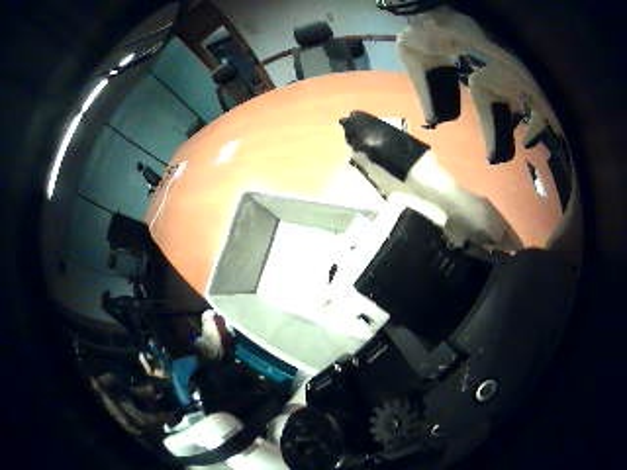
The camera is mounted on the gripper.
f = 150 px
### farther from camera: the spot at (187,163) than the spot at (308,116)?
yes

### farther from camera: the spot at (312,141) than the spot at (210,175)?
no

### farther from camera: the spot at (263,130) than the spot at (302,288)?
yes

### From the camera's point of view, is the spot at (204,269) more than 50 inches away?
no

### The spot at (187,163) from the spot at (302,288), distance in inches?
58.9 inches

### Can you measure the spot at (263,130) to the spot at (204,269) in inches?
28.1 inches

